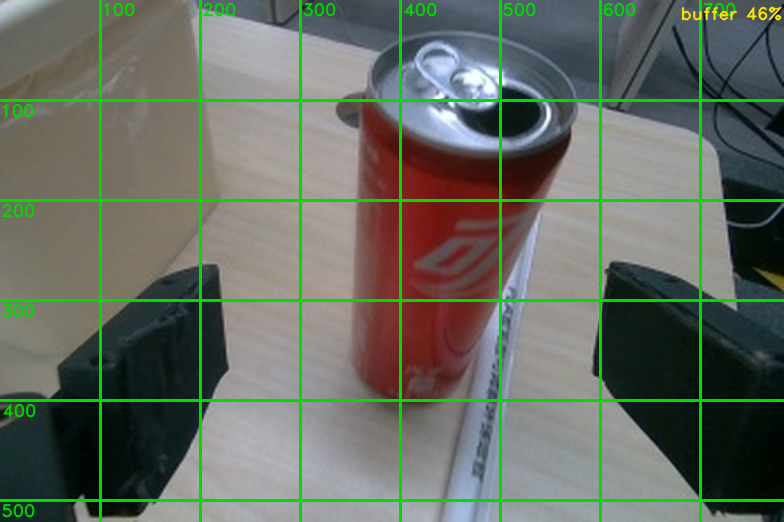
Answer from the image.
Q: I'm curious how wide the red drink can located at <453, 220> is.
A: 5.2 cm
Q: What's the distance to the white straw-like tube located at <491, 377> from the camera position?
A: 22.5 cm
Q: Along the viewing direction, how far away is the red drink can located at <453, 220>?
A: 13.1 cm
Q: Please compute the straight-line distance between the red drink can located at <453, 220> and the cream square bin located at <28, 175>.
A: 14.3 cm
